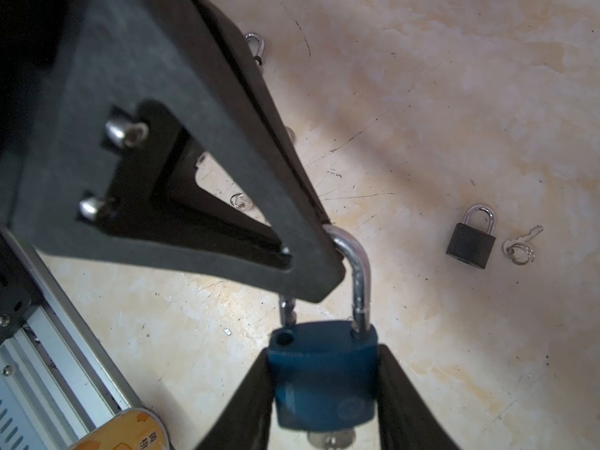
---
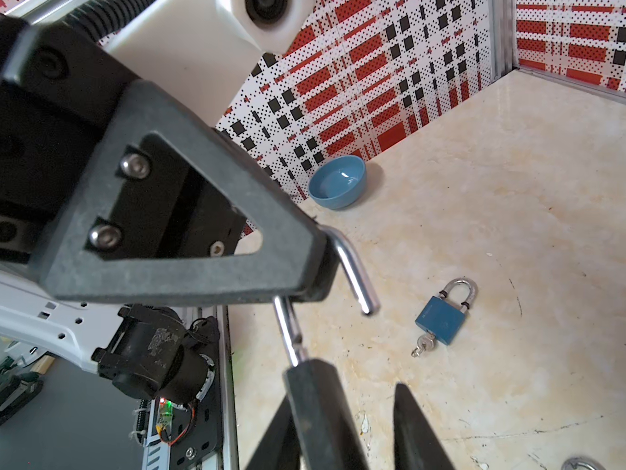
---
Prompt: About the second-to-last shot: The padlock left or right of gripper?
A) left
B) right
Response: B

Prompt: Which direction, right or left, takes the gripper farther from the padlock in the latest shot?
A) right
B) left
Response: B

